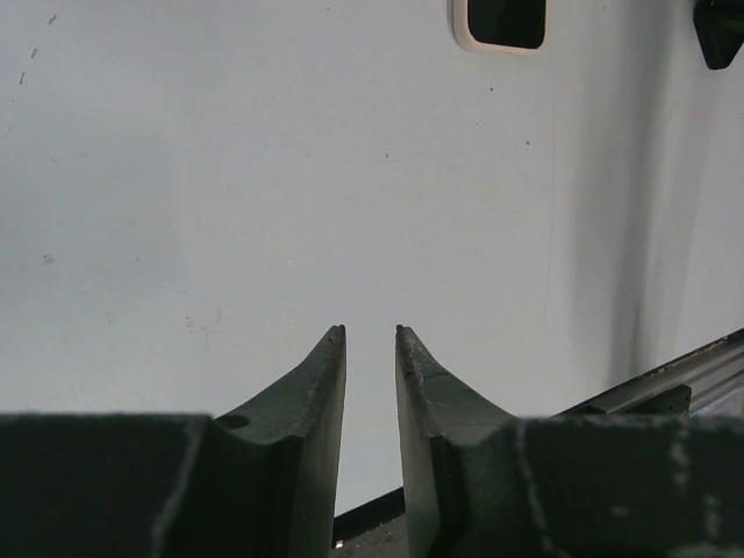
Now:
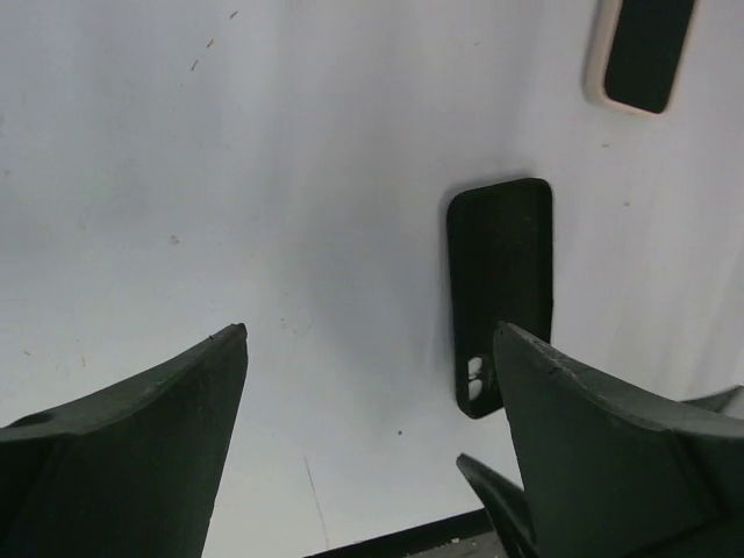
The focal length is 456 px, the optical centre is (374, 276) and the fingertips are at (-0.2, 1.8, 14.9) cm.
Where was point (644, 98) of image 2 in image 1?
[517, 36]
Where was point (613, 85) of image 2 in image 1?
[481, 28]
